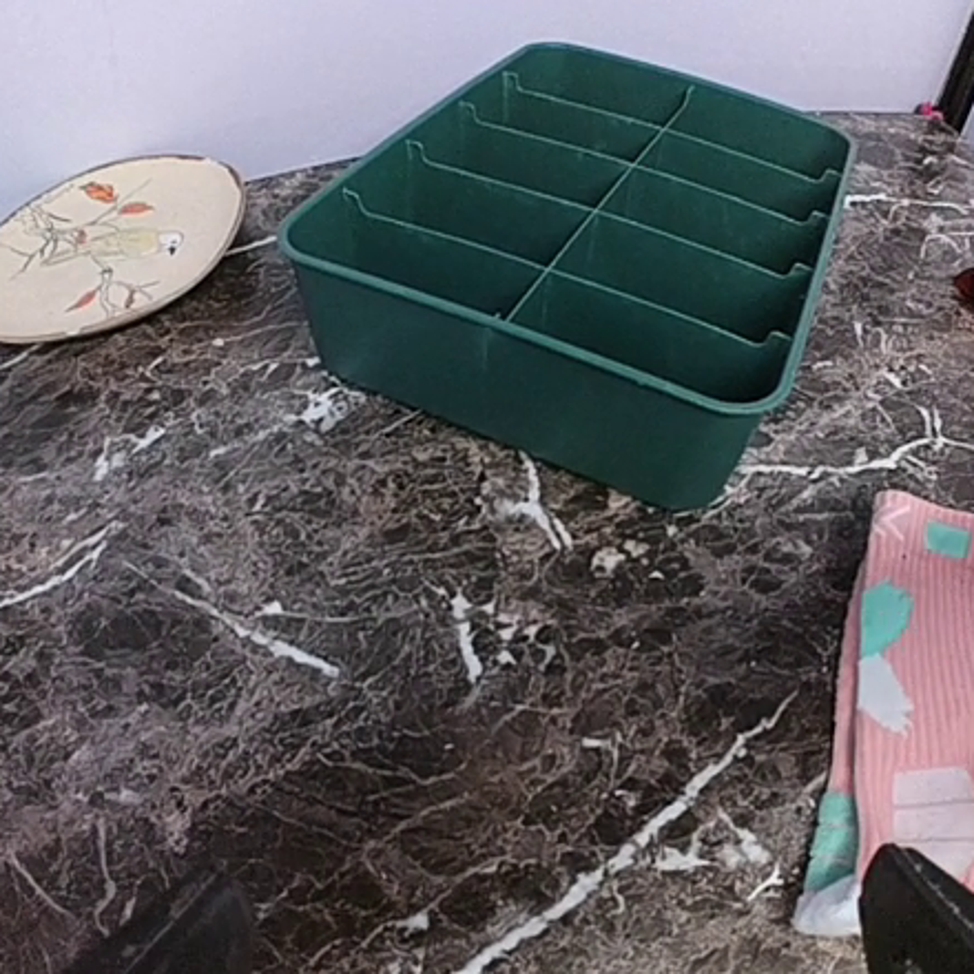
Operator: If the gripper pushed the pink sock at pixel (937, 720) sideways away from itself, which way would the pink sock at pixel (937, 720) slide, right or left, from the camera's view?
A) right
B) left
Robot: A
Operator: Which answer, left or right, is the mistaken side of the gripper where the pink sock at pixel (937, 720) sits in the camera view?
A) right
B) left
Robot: B
